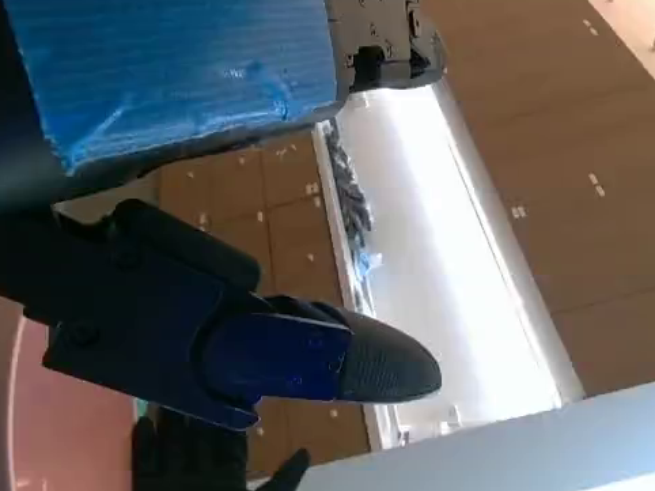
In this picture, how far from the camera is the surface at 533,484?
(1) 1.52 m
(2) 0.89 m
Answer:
(2)
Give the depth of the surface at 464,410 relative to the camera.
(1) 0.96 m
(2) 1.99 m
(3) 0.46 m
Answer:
(2)
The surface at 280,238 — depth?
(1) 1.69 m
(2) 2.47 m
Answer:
(2)
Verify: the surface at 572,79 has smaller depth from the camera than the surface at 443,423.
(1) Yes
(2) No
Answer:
(2)
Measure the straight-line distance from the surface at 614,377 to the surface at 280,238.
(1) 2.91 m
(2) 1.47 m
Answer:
(2)
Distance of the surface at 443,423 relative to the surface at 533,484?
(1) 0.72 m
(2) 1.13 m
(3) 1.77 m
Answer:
(2)
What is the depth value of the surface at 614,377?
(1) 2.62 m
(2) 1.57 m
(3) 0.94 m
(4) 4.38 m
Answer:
(2)
